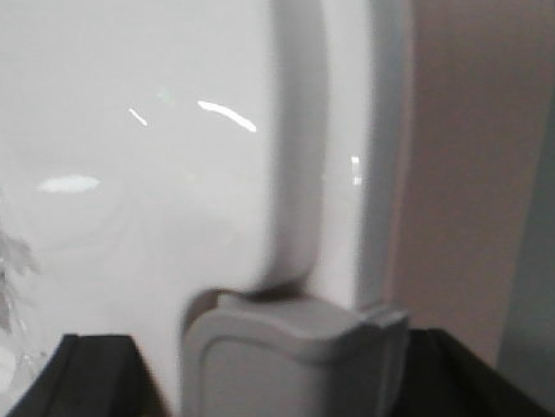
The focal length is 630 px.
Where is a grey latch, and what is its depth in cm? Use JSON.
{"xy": [292, 382], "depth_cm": 8.2}
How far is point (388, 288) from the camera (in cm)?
9.1
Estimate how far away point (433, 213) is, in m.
0.095
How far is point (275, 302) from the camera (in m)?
0.090
